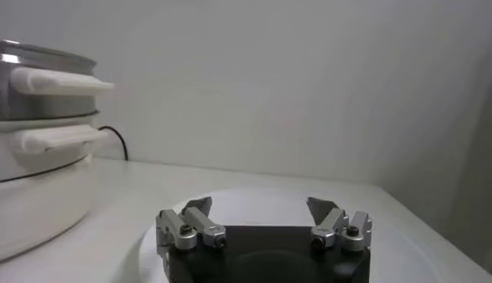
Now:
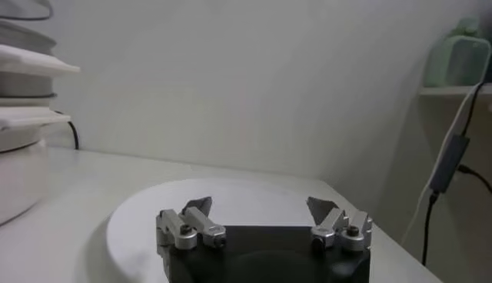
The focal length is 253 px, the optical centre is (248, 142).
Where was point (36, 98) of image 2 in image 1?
[77, 117]
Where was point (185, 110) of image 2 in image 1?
[224, 117]
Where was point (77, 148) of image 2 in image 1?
[126, 159]
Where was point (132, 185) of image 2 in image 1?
[173, 196]
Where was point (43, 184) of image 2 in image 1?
[90, 198]
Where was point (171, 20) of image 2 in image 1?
[206, 27]
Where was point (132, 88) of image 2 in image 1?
[173, 98]
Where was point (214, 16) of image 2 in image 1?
[249, 18]
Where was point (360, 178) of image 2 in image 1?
[425, 182]
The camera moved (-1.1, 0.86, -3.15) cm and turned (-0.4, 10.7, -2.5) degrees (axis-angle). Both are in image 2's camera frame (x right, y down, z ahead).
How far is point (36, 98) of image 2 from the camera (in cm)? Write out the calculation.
In image 1: (77, 117)
Lens distortion: small
With the camera's turn undone = (77, 117) rotated by (0.4, -10.7, 2.5) degrees = (-1, 101)
Parallax in x = -1 - 36 = -37 px
Pixels from centre = -1 - 248 = -249 px
Depth = (focal length × move right - pixels from centre × move ahead) / parallax = (253 × (-1.1) - (-249) × (-3.15)) / (-37) = (-278.3 - 784.35) / (-37) = -1062.65 / (-37) = 28.7 cm
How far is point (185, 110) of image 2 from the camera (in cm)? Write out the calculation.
In image 1: (224, 117)
Lens distortion: small
With the camera's turn undone = (224, 117) rotated by (0.4, -10.7, 2.5) degrees = (176, 112)
Parallax in x = 176 - 185 = -9 px, too small to triangulate
Depth ≈ 61.6 cm
